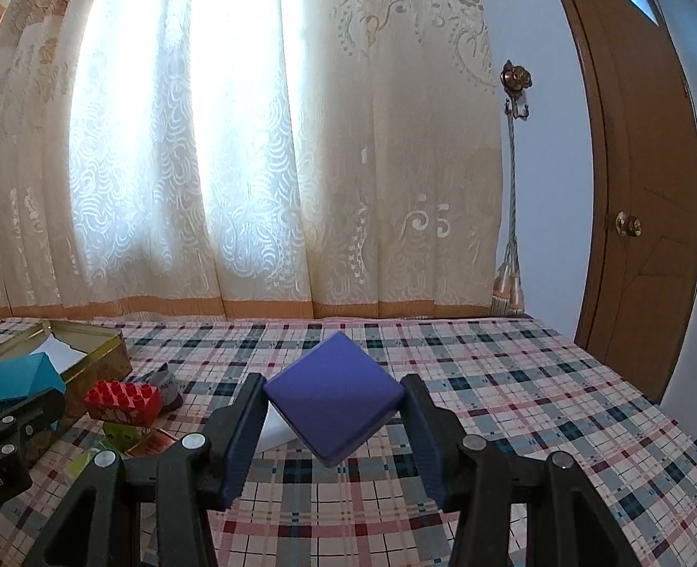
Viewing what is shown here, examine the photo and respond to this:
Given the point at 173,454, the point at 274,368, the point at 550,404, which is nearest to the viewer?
the point at 173,454

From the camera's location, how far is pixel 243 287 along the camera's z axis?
18.54 inches

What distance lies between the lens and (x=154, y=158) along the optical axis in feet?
1.283

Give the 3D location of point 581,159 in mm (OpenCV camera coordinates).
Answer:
(507, -273, 503)

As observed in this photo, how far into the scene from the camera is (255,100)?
0.376m

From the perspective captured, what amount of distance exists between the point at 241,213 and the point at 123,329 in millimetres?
280

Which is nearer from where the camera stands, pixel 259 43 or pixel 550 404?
pixel 550 404

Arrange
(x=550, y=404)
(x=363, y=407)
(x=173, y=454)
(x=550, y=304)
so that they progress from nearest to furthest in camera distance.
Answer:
(x=173, y=454) < (x=363, y=407) < (x=550, y=404) < (x=550, y=304)

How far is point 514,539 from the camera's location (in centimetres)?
12.7

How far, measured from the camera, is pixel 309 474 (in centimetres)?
19.6

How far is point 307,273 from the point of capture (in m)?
0.475

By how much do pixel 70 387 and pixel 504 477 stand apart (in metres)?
0.341

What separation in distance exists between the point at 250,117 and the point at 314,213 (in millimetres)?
172

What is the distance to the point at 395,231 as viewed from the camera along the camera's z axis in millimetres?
459

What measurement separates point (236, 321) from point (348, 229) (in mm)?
224

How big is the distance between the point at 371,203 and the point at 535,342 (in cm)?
32.0

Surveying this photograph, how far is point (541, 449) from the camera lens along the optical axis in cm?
20.4

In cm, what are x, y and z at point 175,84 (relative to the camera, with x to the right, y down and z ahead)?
(-24.8, -29.9, 34.3)

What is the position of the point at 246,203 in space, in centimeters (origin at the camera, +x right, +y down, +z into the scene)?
(-14.4, -11.6, 42.3)

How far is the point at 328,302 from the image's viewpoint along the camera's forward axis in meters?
0.490

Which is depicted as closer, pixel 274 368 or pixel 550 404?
pixel 550 404

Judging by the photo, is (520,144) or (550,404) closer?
(550,404)

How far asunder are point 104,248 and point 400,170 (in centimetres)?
50.4
